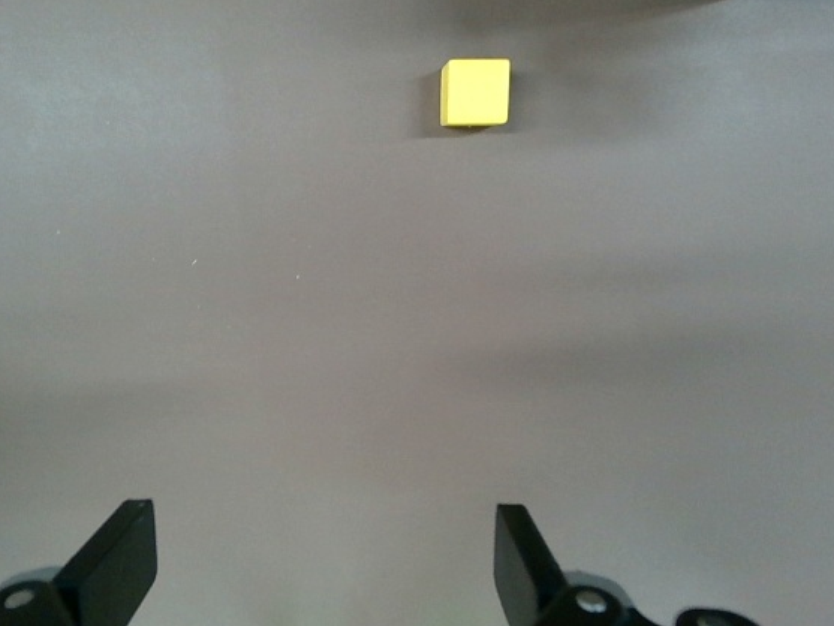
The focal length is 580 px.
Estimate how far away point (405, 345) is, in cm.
57.1
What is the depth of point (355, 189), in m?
0.537
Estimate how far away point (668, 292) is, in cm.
55.7
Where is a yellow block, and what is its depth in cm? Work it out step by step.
Pixel: (473, 81)
Endpoints: (440, 92), (508, 92)
Span in pixels = 508 − 440 = 68 px
Real span ≈ 5.5 cm
Distance = focal length × real span / span in pixels = 580 × 5.5 / 68 = 46.9 cm
